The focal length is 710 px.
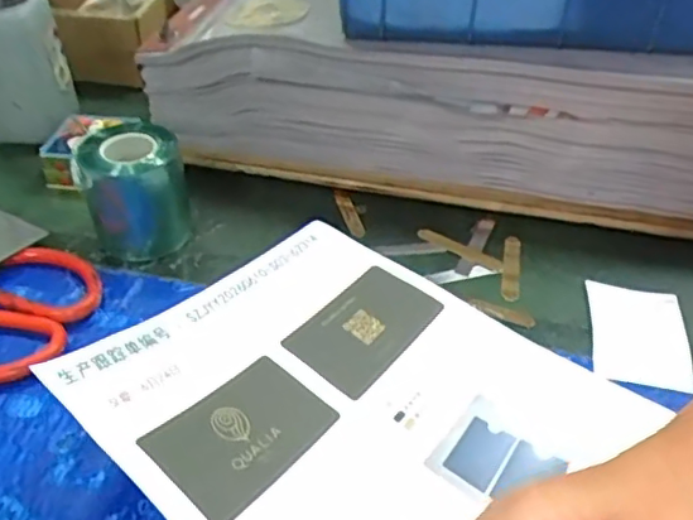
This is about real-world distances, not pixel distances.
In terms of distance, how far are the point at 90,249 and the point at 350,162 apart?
18.1 cm

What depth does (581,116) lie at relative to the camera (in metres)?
0.44

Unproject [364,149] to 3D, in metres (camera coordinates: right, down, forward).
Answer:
(0.012, -0.074, 0.479)

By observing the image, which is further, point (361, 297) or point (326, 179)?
point (326, 179)

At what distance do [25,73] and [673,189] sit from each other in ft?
1.45

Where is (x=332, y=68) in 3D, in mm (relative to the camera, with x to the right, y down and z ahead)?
(-9, -121, 449)

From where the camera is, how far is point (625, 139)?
0.44 meters

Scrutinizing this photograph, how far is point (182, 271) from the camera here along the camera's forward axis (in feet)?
1.43

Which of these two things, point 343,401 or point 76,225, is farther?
point 76,225

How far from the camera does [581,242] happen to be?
46.5 centimetres

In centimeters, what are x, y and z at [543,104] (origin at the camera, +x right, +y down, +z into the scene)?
(12.1, -9.6, 43.8)

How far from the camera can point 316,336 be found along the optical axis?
37.8 cm

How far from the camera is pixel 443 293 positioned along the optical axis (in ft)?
1.36

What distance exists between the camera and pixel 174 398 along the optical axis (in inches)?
12.64

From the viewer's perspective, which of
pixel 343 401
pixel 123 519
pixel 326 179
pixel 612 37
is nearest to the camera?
pixel 123 519

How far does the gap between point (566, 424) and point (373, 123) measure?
224mm

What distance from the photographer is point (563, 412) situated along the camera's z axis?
361 millimetres

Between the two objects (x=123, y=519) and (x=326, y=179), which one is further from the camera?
(x=326, y=179)

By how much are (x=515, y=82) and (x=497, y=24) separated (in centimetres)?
3.7

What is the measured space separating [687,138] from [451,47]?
0.502 feet

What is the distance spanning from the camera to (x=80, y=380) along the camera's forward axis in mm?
298

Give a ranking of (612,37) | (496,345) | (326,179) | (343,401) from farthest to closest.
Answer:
(326,179) → (612,37) → (496,345) → (343,401)

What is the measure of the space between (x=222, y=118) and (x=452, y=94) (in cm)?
15.7
